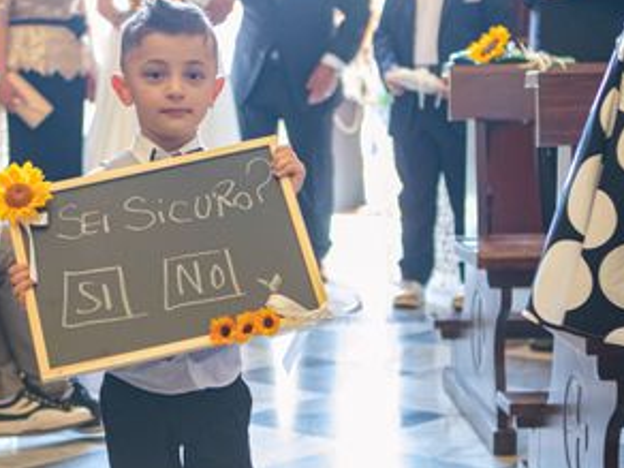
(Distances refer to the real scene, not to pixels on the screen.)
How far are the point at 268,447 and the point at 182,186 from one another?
1912mm

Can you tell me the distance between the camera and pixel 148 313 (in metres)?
2.57

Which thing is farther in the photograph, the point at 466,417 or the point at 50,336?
the point at 466,417

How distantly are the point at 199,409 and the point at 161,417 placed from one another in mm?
66

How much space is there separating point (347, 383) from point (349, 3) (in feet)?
7.34

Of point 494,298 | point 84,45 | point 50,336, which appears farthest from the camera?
point 84,45

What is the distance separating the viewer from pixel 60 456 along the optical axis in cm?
433

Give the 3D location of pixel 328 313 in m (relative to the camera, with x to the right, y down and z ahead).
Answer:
(0.03, 0.13, 2.62)

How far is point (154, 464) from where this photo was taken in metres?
2.65

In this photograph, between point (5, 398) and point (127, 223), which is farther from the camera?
point (5, 398)

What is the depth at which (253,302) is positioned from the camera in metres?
2.61

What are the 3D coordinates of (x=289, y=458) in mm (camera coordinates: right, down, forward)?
(-59, 597, 4313)

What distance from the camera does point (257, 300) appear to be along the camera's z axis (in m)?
2.61

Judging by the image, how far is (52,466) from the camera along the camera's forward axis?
4204 mm

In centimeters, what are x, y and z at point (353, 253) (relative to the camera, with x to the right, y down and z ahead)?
(24, 11, 946)

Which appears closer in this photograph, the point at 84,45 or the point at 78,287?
the point at 78,287

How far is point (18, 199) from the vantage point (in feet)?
8.37

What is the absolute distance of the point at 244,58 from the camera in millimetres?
7061

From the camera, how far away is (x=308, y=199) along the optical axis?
6865mm

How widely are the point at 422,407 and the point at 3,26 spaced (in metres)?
2.66

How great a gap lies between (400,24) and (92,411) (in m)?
2.91

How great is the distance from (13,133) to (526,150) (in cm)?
217

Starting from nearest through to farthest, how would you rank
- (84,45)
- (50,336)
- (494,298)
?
(50,336)
(494,298)
(84,45)
